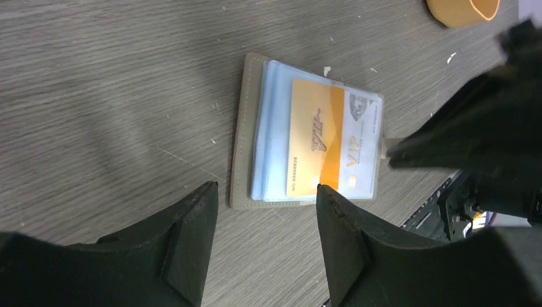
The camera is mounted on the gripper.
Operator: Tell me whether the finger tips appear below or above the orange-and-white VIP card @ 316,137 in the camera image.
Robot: Below.
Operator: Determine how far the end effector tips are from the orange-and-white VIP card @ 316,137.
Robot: 8.0 centimetres.
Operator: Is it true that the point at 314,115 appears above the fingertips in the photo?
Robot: Yes.
